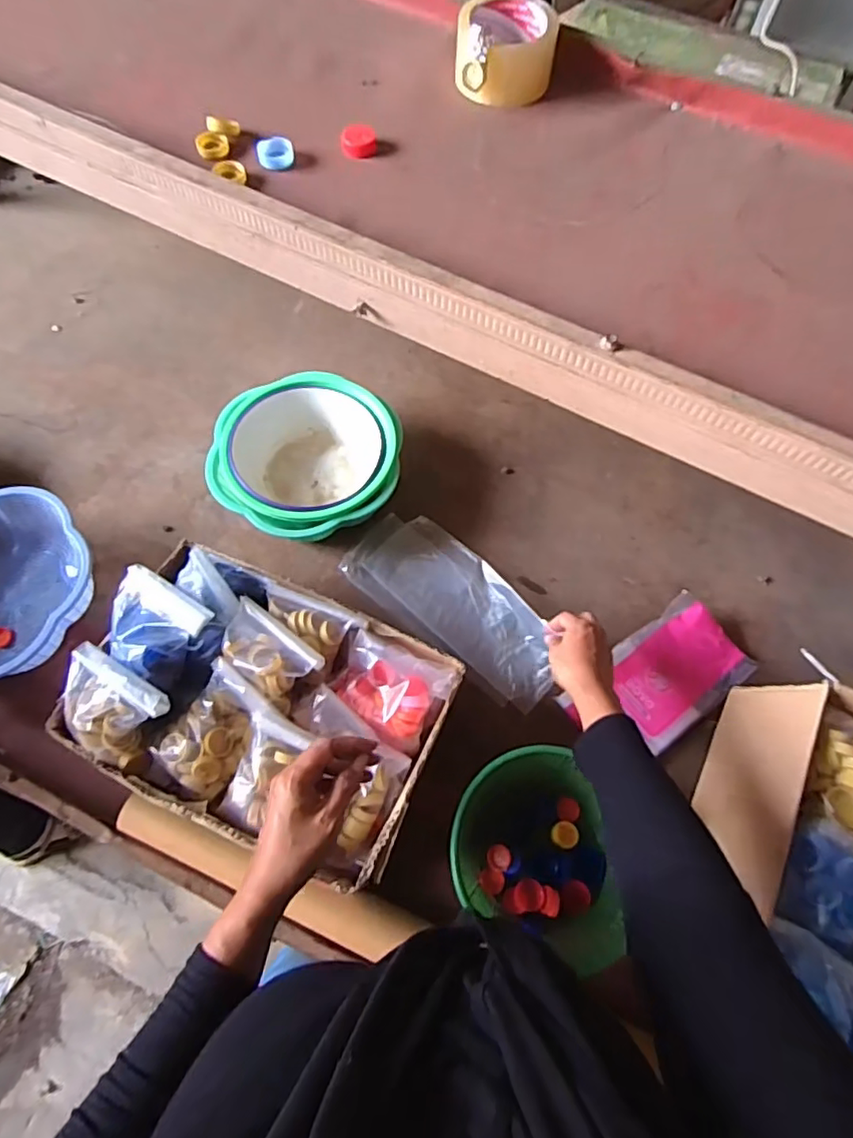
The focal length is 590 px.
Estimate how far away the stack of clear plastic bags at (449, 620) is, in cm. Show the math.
Edges: (357, 543), (555, 690)
Actual span ≈ 33.5 cm
Span in pixels = sqrt((555 - 357)^2 + (690 - 543)^2) = 247 px
Distance = focal length * actual span / span in pixels = 590 * 33.5 / 247 = 80.0 cm
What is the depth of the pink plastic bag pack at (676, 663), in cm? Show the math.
Edges: (624, 710), (722, 626)
Actual span ≈ 16.7 cm
Span in pixels = sqrt((722 - 624)^2 + (710 - 626)^2) = 129 px
Distance = focal length * actual span / span in pixels = 590 * 16.7 / 129 = 76.4 cm
